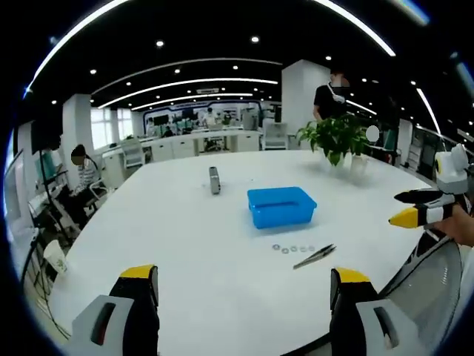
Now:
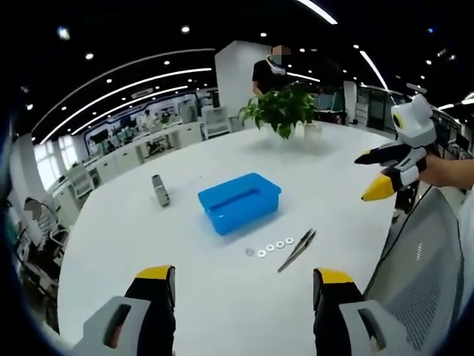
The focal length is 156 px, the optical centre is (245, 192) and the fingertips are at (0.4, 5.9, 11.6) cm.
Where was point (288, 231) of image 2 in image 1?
[313, 240]
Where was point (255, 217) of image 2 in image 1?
[289, 222]
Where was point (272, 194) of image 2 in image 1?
[308, 207]
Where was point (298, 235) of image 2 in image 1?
[319, 246]
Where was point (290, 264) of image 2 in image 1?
[306, 265]
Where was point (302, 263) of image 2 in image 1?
[316, 268]
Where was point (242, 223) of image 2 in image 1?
[277, 224]
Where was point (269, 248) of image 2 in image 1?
[293, 249]
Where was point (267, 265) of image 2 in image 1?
[287, 261]
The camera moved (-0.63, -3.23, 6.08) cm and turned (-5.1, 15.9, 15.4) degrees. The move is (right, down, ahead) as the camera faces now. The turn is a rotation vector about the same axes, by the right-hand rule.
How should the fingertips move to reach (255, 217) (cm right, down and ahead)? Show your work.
In image 1: (289, 222)
Lens distortion: small
With the camera's turn undone = (289, 222) rotated by (5.1, -15.9, -15.4) degrees = (249, 201)
Parallax in y = 201 − 217 = -16 px
Pixels from centre = 201 − 192 = 9 px
Depth = (focal length × move down − pixels from centre × move ahead) / parallax = (156 × (-3.23) − 9 × 6.08) / (-16) = (-503.88 − 54.72) / (-16) = -558.6 / (-16) = 34.9 cm
Right of the camera = (x − centre x) × depth / focal length = (255 − 245) × 34.9 / 156 = 2.2 cm
Down from the camera = (y − centre y) × depth / focal length = (217 − 192) × 34.9 / 156 = 5.6 cm
From the fingertips = (right, down, depth) − fingertips = (2.2, 5.6, 34.9) − (0.4, 5.9, 11.6) = (1.8, -0.3, 23.3) cm
Between the fingers? no
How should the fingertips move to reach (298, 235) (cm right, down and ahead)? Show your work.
In image 1: (319, 246)
Lens distortion: noticeable, but triangulation still works here
With the camera's turn undone = (319, 246) rotated by (5.1, -15.9, -15.4) degrees = (279, 213)
Parallax in y = 213 − 235 = -22 px
Pixels from centre = 213 − 192 = 21 px
Depth = (focal length × move down − pixels from centre × move ahead) / parallax = (156 × (-3.23) − 21 × 6.08) / (-22) = (-503.88 − 127.68) / (-22) = -631.56 / (-22) = 28.7 cm
Right of the camera ≈ 10.4 cm
Down from the camera ≈ 8.3 cm
From the fingertips = (right, down, depth) − fingertips = (10.4, 8.3, 28.7) − (0.4, 5.9, 11.6) = (10.0, 2.4, 17.1) cm
Between the fingers? no
